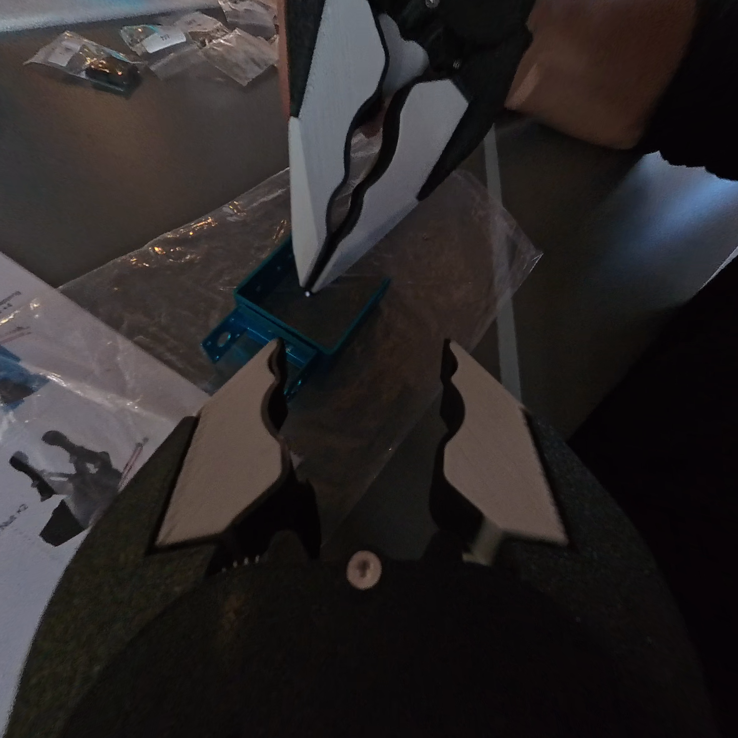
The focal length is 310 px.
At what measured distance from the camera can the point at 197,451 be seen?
0.078m

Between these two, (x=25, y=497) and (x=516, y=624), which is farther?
(x=25, y=497)

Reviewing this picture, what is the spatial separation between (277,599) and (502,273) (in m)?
0.229

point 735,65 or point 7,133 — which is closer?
point 7,133

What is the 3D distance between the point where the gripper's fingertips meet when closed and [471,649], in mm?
123

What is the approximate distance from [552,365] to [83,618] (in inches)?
8.87

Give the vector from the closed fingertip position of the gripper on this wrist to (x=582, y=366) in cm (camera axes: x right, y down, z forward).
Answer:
(14.0, 1.3, 5.1)

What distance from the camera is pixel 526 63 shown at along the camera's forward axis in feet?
0.865

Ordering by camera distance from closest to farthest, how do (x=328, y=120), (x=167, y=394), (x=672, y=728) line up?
(x=672, y=728), (x=328, y=120), (x=167, y=394)

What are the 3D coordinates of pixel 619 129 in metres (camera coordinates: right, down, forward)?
(0.228, -0.219, 0.283)

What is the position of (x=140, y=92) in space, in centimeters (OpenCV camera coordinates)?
(-15.9, -19.2, 21.6)

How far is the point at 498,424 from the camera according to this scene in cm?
8.6

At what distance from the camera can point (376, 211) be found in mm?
136

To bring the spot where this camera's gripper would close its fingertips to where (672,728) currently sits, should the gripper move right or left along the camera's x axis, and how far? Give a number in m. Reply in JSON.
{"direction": "right", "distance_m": 0.038}

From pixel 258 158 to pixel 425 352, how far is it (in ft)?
0.586

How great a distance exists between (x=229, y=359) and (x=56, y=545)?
94 mm

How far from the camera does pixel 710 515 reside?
0.426 ft

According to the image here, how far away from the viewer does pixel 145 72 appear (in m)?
0.225

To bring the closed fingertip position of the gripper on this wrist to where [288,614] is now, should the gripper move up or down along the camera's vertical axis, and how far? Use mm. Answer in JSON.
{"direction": "down", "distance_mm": 51}

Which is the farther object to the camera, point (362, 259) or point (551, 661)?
point (362, 259)

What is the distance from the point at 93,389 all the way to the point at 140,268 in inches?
2.70

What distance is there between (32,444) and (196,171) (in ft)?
0.579

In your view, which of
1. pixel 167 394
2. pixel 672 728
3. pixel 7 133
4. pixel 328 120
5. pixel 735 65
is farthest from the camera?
pixel 735 65

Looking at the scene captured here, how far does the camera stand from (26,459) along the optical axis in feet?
0.407

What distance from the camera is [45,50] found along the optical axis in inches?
8.08

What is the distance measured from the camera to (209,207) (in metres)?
0.191

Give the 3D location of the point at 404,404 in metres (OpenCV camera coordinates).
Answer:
(0.019, 0.019, 0.168)
